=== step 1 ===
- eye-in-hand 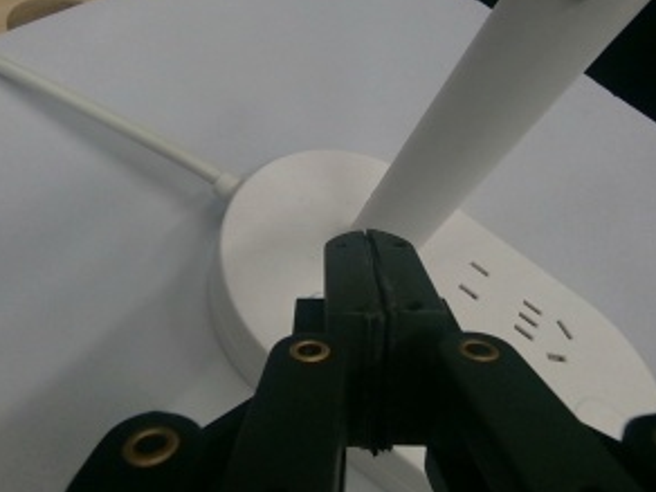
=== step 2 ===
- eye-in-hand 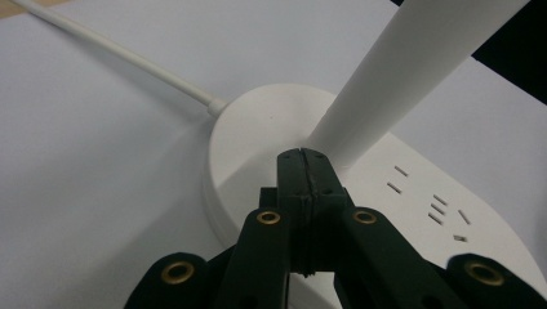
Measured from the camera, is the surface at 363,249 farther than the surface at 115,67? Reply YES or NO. NO
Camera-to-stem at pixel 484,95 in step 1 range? ~0.102 m
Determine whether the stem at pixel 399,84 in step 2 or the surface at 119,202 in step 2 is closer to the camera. the stem at pixel 399,84 in step 2
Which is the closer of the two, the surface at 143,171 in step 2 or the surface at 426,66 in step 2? the surface at 426,66 in step 2
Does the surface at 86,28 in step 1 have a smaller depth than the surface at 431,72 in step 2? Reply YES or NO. NO
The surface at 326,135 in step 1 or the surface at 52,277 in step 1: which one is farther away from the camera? the surface at 326,135 in step 1
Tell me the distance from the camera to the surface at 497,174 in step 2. ~0.214 m
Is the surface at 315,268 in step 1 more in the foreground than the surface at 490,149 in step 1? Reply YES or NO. NO
